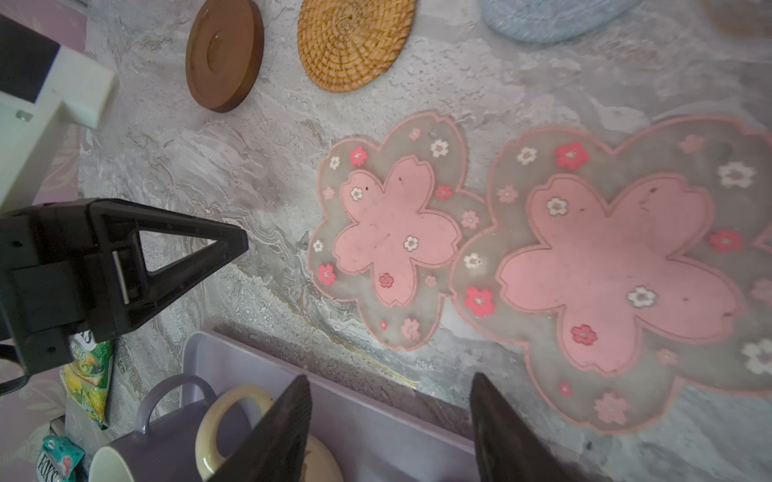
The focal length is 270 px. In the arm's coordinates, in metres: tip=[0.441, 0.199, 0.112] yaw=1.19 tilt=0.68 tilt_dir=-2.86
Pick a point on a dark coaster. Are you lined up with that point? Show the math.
Dark coaster: at (223, 54)
Going straight down, the gripper lands at: (448, 323)
Offset right in the image ≈ -0.220 m
Offset up in the image ≈ 0.230 m
Image right, in the arm's axes = (cos(yaw), sin(yaw)) = (cos(1.19), sin(1.19)) = (0.372, 0.928)
Image up, in the arm's axes = (-sin(yaw), cos(yaw)) = (-0.928, 0.372)
Move = offset right × image right + offset up × image up = -0.220 × (0.372, 0.928) + 0.230 × (-0.928, 0.372) = (-0.295, -0.119) m
Target = tip + move = (0.441, 0.199) + (-0.295, -0.119) = (0.146, 0.080) m
Length of the move = √((-0.295)² + (-0.119)²) = 0.318 m
Lined up (within 0.02 m)? 0.318 ≥ 0.02, so no
